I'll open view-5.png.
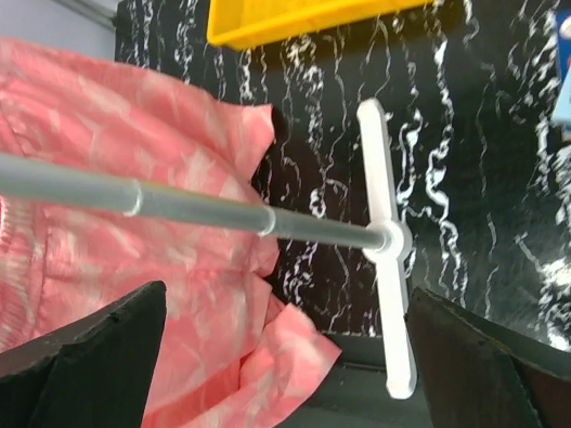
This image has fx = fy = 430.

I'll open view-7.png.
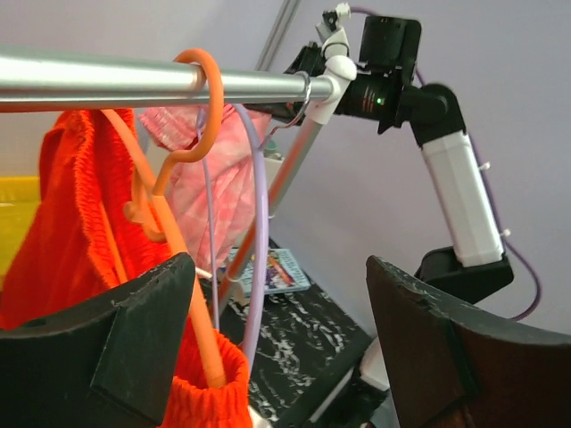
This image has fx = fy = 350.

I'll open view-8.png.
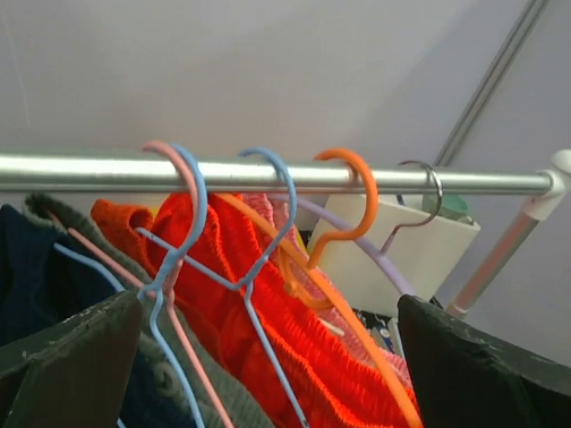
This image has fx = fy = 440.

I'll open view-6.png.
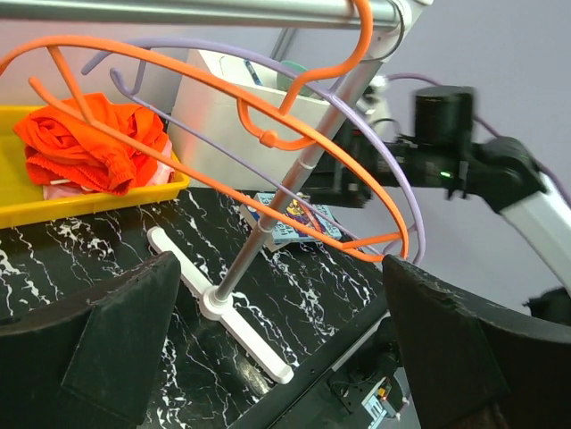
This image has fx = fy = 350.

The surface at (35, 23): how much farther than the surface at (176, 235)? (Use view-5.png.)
Looks like 424 mm.

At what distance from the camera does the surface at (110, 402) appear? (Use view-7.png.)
It's roughly 77 mm from the lens.

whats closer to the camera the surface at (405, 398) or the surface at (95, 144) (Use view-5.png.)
It looks like the surface at (95, 144) is nearer.

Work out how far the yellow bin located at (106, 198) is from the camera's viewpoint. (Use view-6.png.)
It's 625 mm away.

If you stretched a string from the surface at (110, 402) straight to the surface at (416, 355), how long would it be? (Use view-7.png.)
That's roughly 79 mm.

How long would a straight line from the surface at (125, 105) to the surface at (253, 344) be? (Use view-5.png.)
Around 327 mm.

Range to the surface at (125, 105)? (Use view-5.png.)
The depth is 467 mm.

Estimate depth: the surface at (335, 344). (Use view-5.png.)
It's 571 mm away.

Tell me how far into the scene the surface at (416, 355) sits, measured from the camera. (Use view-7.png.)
Maybe 98 mm.

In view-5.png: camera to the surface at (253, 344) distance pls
Its depth is about 544 mm.

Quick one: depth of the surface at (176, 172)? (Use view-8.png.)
Maybe 221 mm.

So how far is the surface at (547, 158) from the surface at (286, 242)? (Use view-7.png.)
roughly 680 mm

